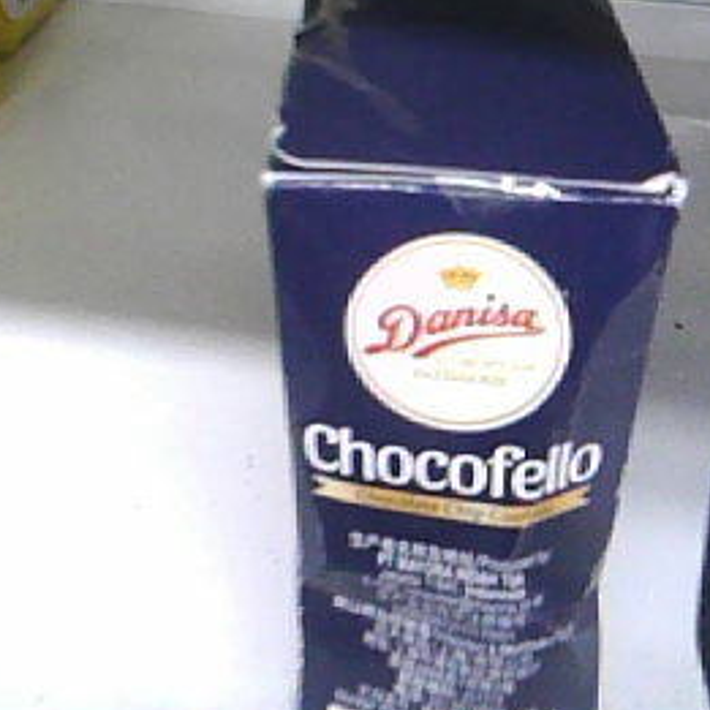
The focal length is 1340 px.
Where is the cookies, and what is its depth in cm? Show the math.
Location: (455, 439)
Opposite edges: (275, 291), (652, 330)
Size in the image = sqrt((652 - 275)^2 + (330 - 291)^2) = 379 px
Real size ≈ 3.9 cm
Distance from the camera = focal length * real size / size in the image = 1340 * 3.9 / 379 = 13.8 cm
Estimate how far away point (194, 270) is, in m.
0.327
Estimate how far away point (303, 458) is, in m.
0.153
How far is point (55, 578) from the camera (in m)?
0.246
